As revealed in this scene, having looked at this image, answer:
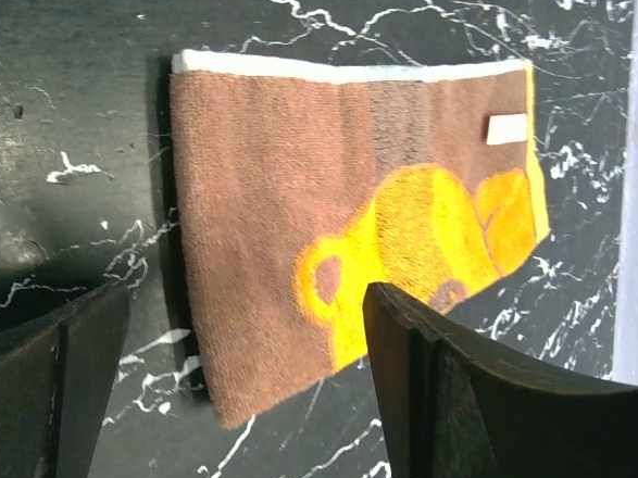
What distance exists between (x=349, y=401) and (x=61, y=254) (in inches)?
6.51

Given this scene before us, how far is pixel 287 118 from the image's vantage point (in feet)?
0.574

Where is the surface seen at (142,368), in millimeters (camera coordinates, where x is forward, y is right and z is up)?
(160, -62, -46)

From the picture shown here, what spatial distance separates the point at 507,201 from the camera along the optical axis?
0.989 ft

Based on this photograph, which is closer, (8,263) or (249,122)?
(8,263)

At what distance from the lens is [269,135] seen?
0.561ft

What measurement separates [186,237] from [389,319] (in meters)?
0.074

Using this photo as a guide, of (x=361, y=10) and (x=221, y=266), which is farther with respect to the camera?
(x=361, y=10)

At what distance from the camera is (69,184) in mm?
136

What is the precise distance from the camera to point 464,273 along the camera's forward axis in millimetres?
268

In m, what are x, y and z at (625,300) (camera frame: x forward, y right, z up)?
(0.591, 0.359, -0.072)

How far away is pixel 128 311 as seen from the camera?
0.481ft

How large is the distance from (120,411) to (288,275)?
0.254ft

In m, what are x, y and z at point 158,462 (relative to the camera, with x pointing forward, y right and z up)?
(0.169, -0.060, -0.083)

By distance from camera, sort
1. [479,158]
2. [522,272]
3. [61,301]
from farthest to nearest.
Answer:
[522,272] → [479,158] → [61,301]

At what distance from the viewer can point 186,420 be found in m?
0.176

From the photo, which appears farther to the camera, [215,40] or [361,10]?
[361,10]

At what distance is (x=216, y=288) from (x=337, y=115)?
0.085 metres

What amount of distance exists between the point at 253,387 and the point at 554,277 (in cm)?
34.5

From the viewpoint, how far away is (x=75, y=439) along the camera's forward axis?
0.101 meters

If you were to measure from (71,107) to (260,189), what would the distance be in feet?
0.223

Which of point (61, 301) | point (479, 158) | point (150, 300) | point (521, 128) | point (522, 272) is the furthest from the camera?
point (522, 272)

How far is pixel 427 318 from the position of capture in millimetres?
110
